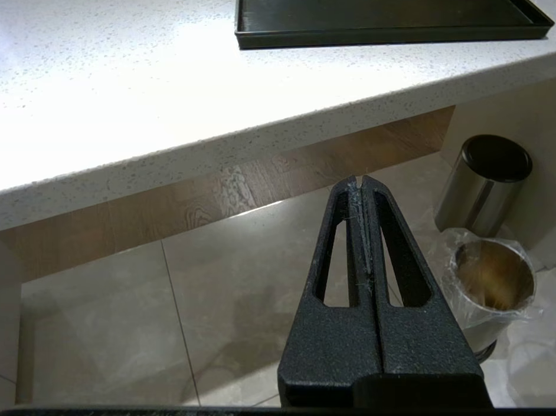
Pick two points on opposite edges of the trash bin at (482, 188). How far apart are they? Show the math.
Actual size ≈ 19.4 cm
Edge pixels: (451, 174), (512, 201)
Size in pixels = √((512 − 451)² + (201 − 174)²) = 67 px
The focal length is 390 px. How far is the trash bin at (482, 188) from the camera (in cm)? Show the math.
Depth = focal length × actual size ÷ size in pixels = 390 × 19.4 ÷ 67 = 112.9 cm
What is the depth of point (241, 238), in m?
1.287
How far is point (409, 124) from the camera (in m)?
1.742
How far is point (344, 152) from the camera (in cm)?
160.1
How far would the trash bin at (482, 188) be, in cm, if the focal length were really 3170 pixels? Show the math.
Depth = focal length × actual size ÷ size in pixels = 3170 × 19.4 ÷ 67 = 917.9 cm
